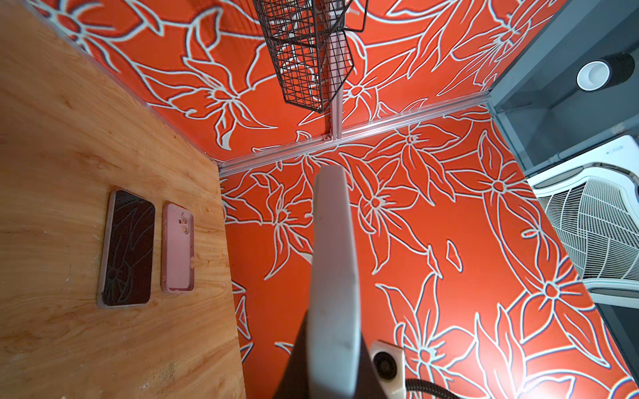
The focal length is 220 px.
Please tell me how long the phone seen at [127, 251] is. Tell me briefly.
5.8 inches.

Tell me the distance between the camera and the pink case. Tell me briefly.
Roughly 15.9 inches from the viewpoint.

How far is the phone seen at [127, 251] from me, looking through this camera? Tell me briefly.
About 12.2 inches from the camera.

